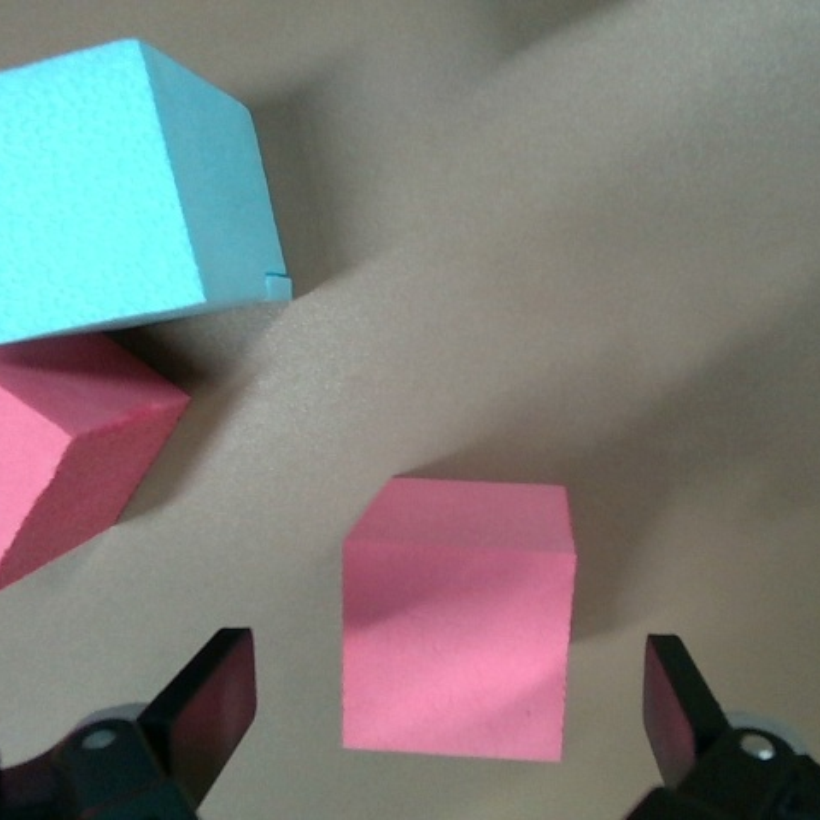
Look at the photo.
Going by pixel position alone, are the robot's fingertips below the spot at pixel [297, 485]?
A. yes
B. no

A.

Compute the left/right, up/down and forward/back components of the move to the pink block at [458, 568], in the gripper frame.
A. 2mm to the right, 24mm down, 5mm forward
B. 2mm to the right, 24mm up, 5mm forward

B.

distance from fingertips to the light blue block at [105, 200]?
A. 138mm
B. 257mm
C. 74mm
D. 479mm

A.

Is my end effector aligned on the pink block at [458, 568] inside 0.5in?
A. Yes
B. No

B.

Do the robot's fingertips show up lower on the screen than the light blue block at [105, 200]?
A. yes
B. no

A.

